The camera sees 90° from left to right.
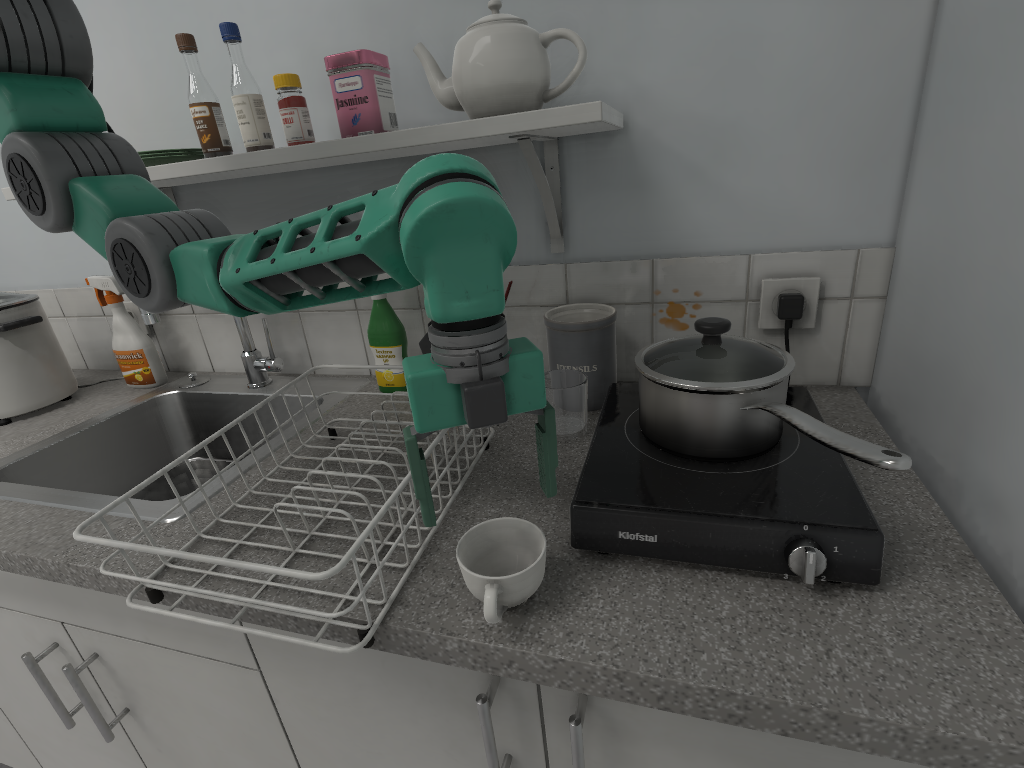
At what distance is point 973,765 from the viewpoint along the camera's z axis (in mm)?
366

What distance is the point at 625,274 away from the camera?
0.91 m

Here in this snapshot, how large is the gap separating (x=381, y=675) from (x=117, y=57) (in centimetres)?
126.7

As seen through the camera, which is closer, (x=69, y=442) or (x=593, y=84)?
(x=593, y=84)

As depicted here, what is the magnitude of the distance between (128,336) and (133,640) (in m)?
0.73

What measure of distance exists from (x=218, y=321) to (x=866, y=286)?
52.26 inches

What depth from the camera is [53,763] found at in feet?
3.58

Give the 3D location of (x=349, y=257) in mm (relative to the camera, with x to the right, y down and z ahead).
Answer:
(-132, -102, 417)

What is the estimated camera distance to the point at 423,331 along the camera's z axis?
1075 millimetres

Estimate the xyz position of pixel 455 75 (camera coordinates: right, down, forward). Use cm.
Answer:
(-7.7, -42.2, 70.4)

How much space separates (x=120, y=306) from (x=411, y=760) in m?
1.15

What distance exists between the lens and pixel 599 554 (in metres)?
0.56

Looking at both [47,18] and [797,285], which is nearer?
[47,18]

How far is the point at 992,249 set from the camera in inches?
21.02

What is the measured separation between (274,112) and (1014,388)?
1.18 metres

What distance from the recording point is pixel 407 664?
1.916ft

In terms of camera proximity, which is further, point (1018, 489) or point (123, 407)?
point (123, 407)

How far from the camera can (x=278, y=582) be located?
57.2cm

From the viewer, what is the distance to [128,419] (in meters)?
1.12

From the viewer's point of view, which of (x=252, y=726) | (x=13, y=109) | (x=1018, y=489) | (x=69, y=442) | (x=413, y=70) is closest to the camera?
(x=1018, y=489)

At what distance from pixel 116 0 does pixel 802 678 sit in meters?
1.51

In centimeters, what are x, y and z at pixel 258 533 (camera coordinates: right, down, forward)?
(-32.5, 19.2, 66.0)

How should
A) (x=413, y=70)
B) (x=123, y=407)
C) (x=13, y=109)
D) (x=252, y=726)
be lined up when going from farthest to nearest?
(x=123, y=407) > (x=413, y=70) > (x=252, y=726) > (x=13, y=109)
